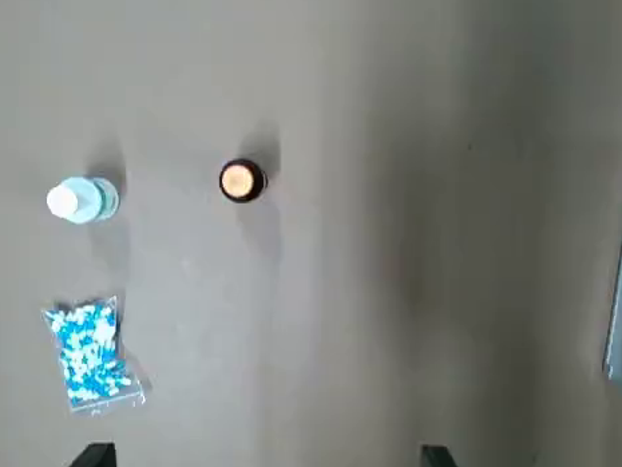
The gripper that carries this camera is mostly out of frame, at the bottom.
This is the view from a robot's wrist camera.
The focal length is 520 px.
(1) How far to go forward till I'm level with the small white bottle seen at (80, 201)?
1) 23.1 centimeters
2) 36.1 centimeters
Solution: 2) 36.1 centimeters
(2) Is the small white bottle seen at (80, 201) located on the left relative to the gripper in this image?
1) No
2) Yes
Solution: 2) Yes
(3) up or down in the cam view to aim at the small white bottle seen at (80, 201)
1) down
2) up
Solution: 2) up
